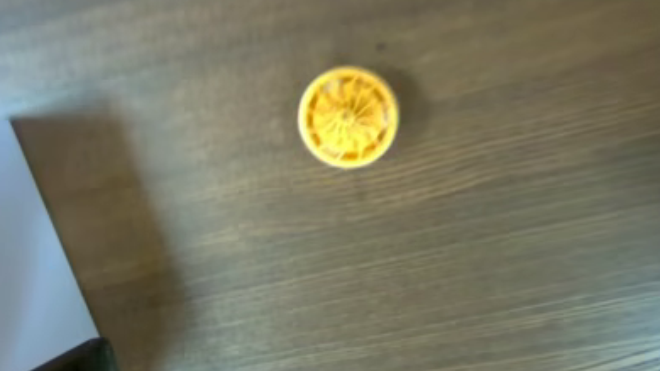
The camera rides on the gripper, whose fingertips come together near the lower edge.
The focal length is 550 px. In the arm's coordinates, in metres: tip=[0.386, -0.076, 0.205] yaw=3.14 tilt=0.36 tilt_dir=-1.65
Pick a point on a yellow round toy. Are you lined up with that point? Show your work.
Yellow round toy: at (351, 102)
Spot straight below the gripper: (387, 199)
Gap right in the image ≈ -0.019 m
Gap up in the image ≈ 0.054 m
Image right, in the arm's axes = (cos(yaw), sin(yaw)) = (cos(3.14), sin(3.14)) = (-1.000, 0.002)
Image up, in the arm's axes = (-sin(yaw), cos(yaw)) = (-0.002, -1.000)
Move = gap right * image right + gap up * image up = -0.019 * (-1.000, 0.002) + 0.054 * (-0.002, -1.000) = (0.019, -0.054) m
Target = tip + move = (0.386, -0.076) + (0.019, -0.054) = (0.405, -0.130) m
Distance to move = sqrt(0.019^2 + (-0.054)^2) = 0.057 m
Lined up (within 0.02 m)? 0.057 >= 0.02, so no
